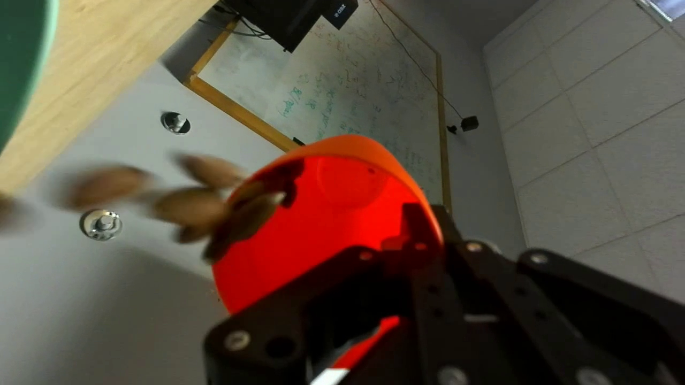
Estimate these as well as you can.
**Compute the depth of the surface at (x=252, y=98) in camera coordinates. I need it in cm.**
Looks like 120.7 centimeters.

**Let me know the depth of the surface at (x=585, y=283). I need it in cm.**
The surface at (x=585, y=283) sits about 10.7 centimeters away.

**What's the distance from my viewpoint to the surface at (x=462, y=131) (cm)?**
The surface at (x=462, y=131) sits about 200.1 centimeters away.

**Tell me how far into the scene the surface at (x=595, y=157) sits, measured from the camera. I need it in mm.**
About 1712 millimeters.

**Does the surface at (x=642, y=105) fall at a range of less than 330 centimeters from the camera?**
yes

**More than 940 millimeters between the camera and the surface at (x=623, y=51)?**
yes

